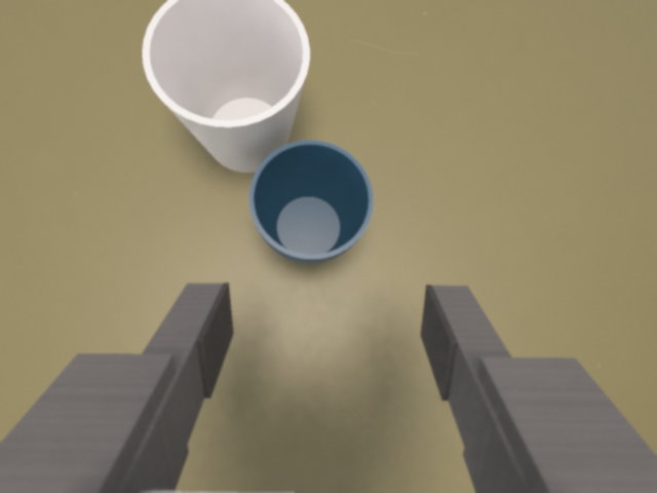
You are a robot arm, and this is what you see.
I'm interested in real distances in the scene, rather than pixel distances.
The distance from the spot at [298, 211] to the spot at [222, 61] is 99 mm.
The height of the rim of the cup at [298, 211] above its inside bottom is 58 mm.
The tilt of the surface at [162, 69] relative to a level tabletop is 82°.
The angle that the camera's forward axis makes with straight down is 12°.
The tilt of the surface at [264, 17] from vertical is 8°.
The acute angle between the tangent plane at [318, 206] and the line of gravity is 90°.
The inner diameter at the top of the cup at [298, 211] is 58 mm.
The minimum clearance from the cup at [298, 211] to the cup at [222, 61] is 9 mm.
